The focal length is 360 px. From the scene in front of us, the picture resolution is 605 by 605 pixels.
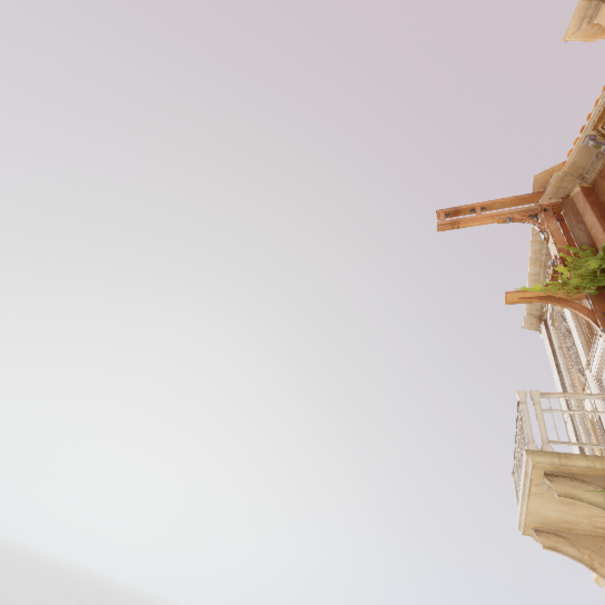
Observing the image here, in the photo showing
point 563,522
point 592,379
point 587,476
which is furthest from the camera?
point 592,379

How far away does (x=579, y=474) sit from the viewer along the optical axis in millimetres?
5440

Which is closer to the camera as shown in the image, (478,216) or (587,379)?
(587,379)

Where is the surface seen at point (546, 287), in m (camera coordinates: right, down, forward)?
(5.24, -0.30, 8.03)

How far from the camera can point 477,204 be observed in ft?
37.1

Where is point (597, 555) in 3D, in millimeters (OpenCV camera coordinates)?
(5273, 4573, 6601)

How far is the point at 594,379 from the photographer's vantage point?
28.7 feet

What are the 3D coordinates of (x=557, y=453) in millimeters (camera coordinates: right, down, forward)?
(3786, 2272, 5494)

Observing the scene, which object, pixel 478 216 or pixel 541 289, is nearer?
pixel 541 289

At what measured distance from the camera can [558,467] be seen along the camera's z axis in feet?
18.0

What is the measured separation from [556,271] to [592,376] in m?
2.83

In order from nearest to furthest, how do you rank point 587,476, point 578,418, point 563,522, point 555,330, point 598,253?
point 587,476 → point 563,522 → point 598,253 → point 578,418 → point 555,330

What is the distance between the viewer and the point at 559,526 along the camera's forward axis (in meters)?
6.92

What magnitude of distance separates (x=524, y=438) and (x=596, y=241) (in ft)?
16.0

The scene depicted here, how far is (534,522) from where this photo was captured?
7.06 metres

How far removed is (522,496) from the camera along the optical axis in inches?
262

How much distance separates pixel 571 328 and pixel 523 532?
5.79 meters

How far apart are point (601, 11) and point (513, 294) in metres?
8.26

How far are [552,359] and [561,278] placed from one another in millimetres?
5750

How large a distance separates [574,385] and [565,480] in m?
6.89

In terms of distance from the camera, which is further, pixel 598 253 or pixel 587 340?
pixel 587 340

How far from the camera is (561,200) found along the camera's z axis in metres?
10.1

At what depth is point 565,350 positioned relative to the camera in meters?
11.8
